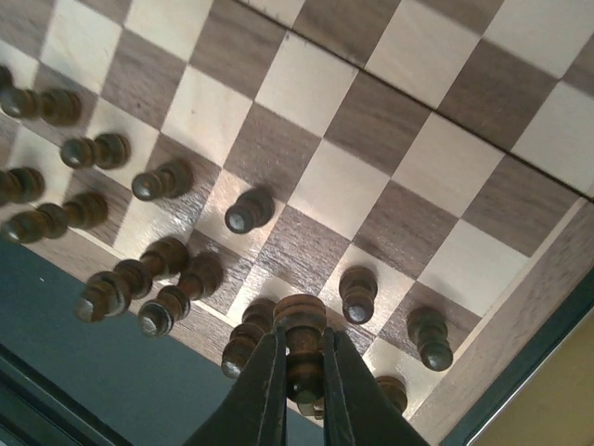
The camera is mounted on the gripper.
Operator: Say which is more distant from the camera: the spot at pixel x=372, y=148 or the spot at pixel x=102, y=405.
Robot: spot at pixel x=102, y=405
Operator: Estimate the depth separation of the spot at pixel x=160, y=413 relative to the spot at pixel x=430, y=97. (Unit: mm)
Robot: 83
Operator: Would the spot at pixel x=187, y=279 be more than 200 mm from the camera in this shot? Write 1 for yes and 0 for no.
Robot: 0
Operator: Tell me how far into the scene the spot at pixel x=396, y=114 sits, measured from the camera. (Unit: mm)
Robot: 134
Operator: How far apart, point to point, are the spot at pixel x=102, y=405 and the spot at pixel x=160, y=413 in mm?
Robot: 38
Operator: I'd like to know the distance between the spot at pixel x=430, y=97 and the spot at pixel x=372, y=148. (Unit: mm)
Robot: 27
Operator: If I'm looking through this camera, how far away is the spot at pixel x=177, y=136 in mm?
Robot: 150
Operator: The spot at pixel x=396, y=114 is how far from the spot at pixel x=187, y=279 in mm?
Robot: 103
